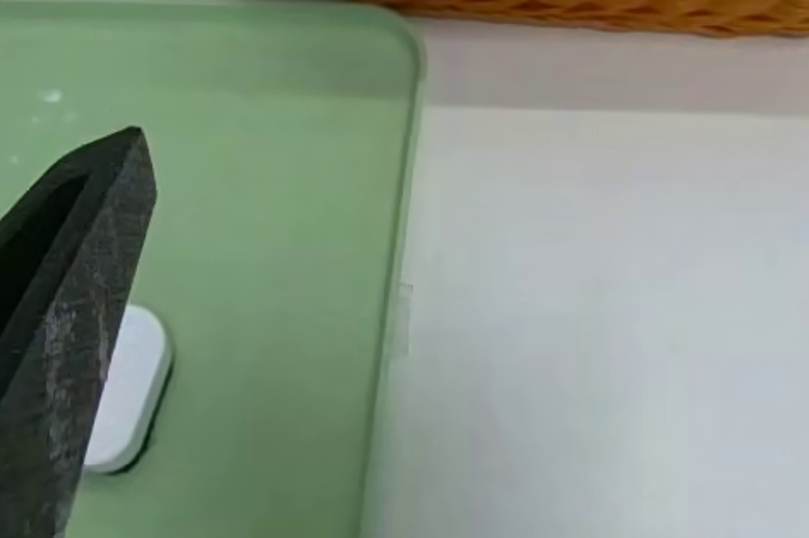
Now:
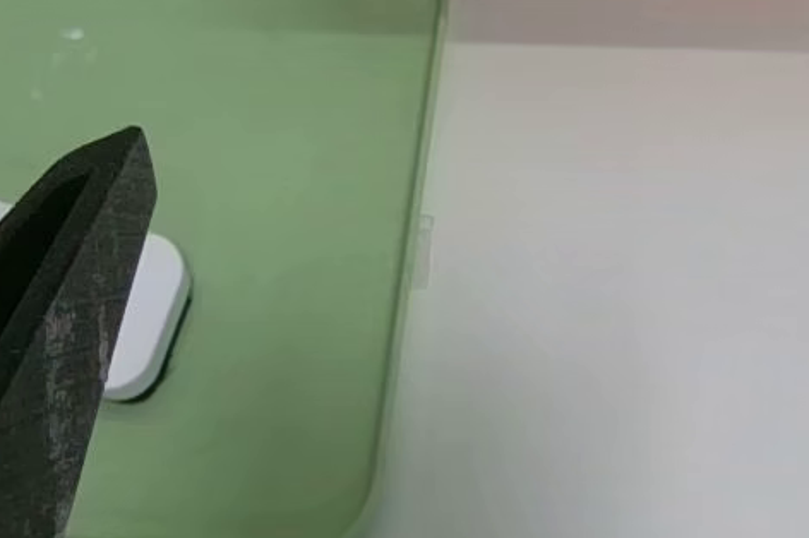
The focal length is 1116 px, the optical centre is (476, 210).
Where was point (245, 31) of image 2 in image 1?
[225, 94]
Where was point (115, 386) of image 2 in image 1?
[100, 456]
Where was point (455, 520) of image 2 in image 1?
out of view
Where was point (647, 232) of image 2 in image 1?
[624, 297]
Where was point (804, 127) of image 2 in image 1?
[777, 190]
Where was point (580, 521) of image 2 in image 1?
out of view
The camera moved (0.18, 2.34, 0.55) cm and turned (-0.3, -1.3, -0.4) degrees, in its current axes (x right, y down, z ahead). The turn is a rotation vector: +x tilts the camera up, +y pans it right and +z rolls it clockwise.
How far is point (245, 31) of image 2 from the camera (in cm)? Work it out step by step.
Same point in image 1: (225, 94)
Lens distortion: small
With the camera's turn undone = (225, 94) rotated by (0.3, 1.3, 0.4) degrees = (252, 87)
Disparity in y = 87 − 31 = 56 px
Pixels from centre = 87 − 210 = -123 px
Depth = (focal length × move down − pixels from centre × move ahead) / disparity = (1116 × 2.34 − (-123) × 0.55) / 56 = (2611.44 − (-67.65)) / 56 = 2679.09 / 56 = 47.8 cm
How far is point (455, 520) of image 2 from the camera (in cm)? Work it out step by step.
Same point in image 1: out of view, so can't triangulate
Estimated depth ≈ 37.3 cm
